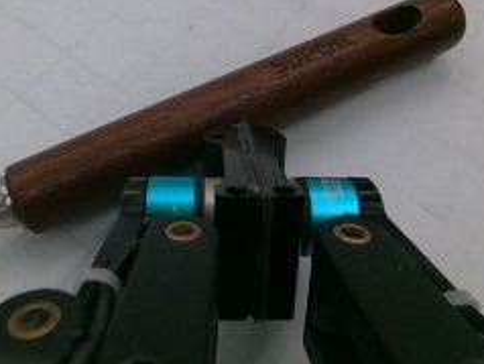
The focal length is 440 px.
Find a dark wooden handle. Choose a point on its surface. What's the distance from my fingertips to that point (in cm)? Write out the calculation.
Where the fingertips would meet: at (234, 169), depth ~ 11.4 cm
Dark wooden handle: at (72, 175), depth ~ 10.4 cm
Ahead = object depth - fingertip depth = 10.4 - 11.4 = -1.0 cm
Right of the fingertips ~ -3.9 cm
Down from the fingertips ~ 0.1 cm
Straight-line distance = sqrt(ahead**2 + right**2 + down**2) = sqrt((-1.0)**2 + (-3.9)**2 + 0.1**2) = 4.0 cm
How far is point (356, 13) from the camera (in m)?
0.14
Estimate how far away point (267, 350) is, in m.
0.09
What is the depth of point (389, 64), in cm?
12.0
